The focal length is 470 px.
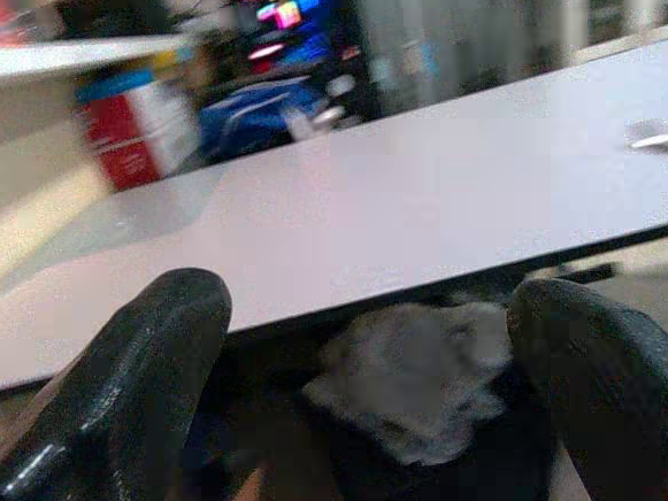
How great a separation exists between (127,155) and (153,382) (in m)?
1.087

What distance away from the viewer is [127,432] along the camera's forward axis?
0.063 metres

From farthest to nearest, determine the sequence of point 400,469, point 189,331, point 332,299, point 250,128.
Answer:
point 250,128, point 400,469, point 332,299, point 189,331

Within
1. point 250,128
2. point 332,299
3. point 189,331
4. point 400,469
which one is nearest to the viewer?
point 189,331

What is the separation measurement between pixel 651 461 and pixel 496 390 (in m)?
0.911

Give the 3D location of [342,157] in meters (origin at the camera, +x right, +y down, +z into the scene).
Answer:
(0.014, -0.166, 0.841)

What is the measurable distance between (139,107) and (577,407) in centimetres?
109.0

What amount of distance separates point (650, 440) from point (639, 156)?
576 millimetres

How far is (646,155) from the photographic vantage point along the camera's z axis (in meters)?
0.532

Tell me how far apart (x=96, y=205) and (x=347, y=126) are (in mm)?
596

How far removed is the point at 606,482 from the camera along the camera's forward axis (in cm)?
7.4

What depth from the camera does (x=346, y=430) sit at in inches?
36.29

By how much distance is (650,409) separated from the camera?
64 millimetres

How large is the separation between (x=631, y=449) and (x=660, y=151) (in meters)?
0.585

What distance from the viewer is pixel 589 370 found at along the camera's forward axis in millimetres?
77

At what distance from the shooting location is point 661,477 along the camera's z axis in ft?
0.210

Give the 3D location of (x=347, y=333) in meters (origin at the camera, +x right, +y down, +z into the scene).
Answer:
(0.029, 0.175, 0.989)

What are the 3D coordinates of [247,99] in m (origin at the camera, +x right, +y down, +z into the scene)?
(-0.197, -0.345, 1.064)

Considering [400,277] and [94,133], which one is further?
[94,133]

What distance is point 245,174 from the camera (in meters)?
0.896

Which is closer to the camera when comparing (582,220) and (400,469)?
(582,220)

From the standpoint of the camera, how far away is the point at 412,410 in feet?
2.843

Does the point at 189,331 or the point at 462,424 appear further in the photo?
the point at 462,424
